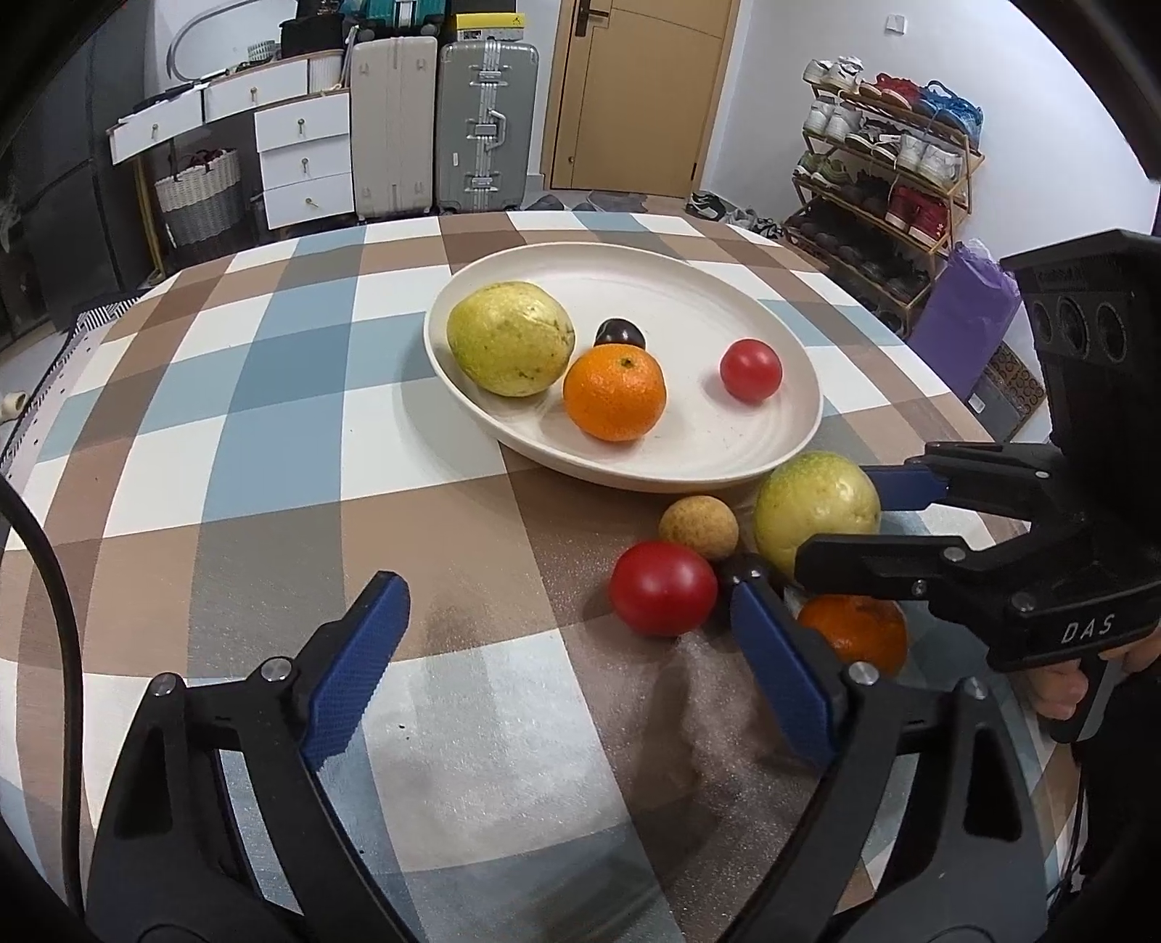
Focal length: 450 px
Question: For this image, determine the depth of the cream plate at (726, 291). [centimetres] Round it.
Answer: approximately 26 cm

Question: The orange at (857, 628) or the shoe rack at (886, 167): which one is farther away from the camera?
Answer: the shoe rack

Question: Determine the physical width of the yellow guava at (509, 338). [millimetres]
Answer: approximately 48 mm

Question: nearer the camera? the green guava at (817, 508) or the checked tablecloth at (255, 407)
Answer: the green guava

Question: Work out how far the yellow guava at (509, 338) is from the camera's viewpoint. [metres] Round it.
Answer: approximately 0.16 m

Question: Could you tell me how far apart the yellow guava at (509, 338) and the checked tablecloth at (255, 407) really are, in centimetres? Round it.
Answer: approximately 13 cm

